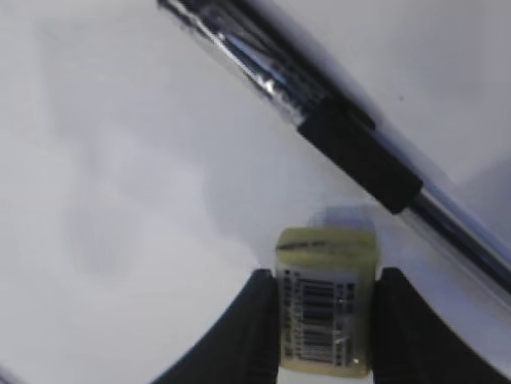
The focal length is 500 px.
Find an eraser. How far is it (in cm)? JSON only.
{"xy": [324, 313], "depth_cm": 10.7}
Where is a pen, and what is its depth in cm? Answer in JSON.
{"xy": [408, 199], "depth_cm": 11.5}
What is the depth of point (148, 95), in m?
0.12
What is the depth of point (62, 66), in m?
0.12
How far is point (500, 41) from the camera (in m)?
0.11
